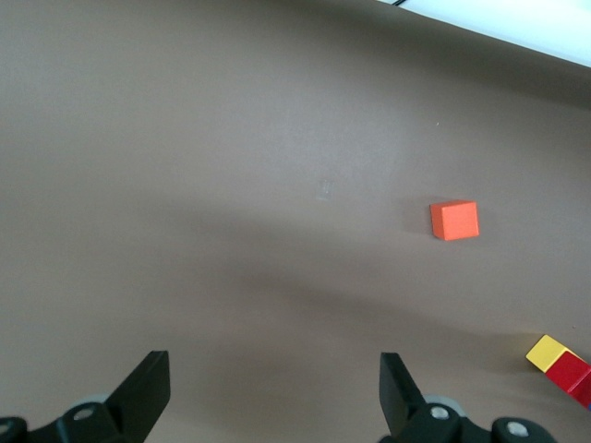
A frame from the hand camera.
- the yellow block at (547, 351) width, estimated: 4.9 centimetres
